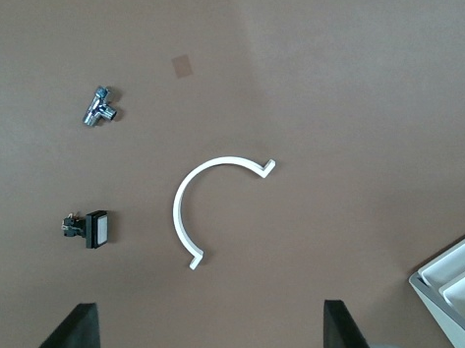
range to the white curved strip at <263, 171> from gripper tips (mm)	394
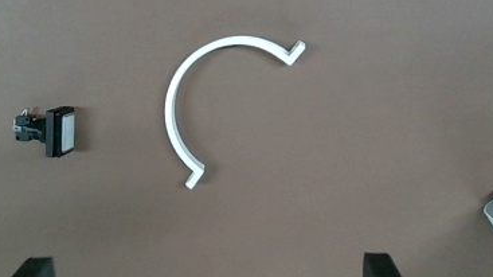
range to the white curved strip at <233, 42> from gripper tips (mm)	409
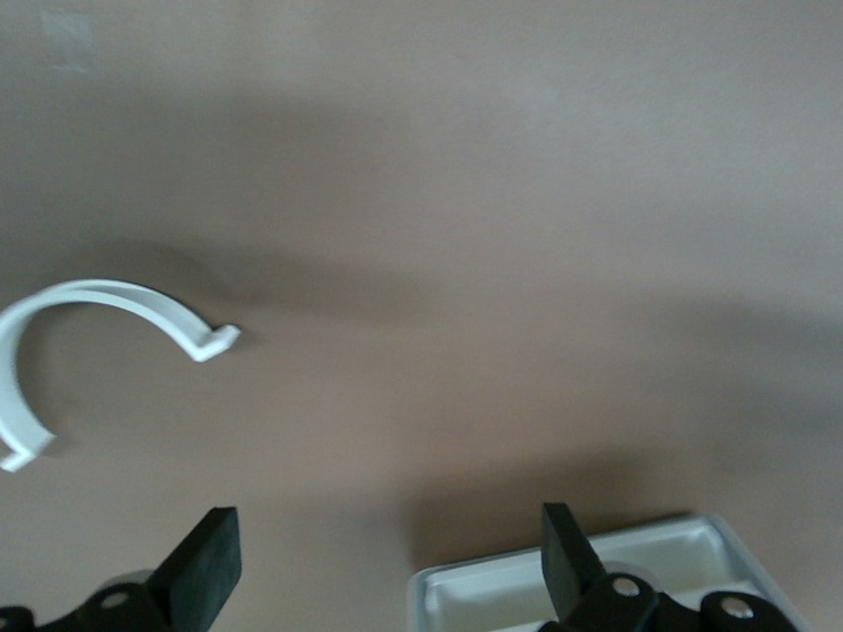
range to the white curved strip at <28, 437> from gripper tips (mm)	348
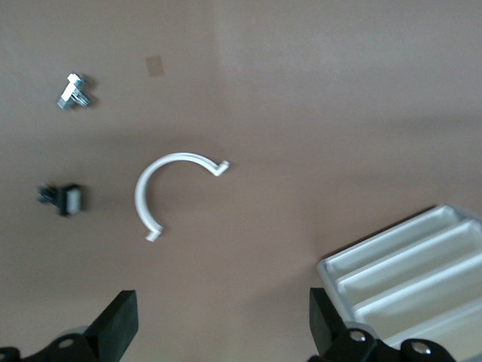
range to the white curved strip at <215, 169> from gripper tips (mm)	345
